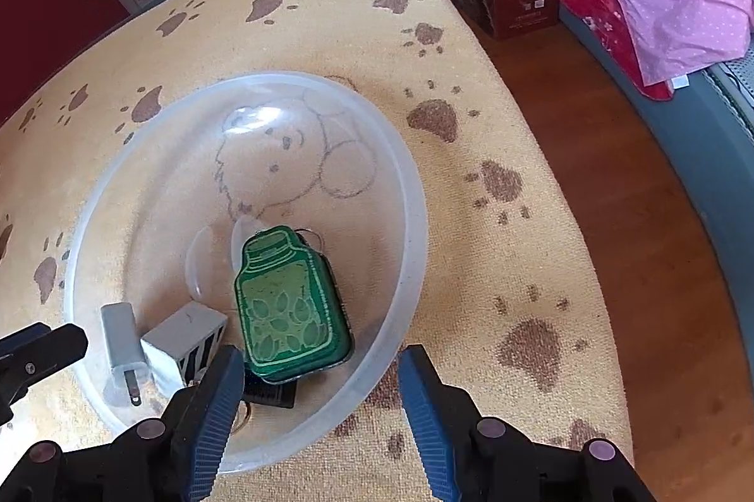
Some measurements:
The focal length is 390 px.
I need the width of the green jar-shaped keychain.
42 millimeters
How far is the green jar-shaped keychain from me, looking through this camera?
150 millimeters
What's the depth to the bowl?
231 millimeters
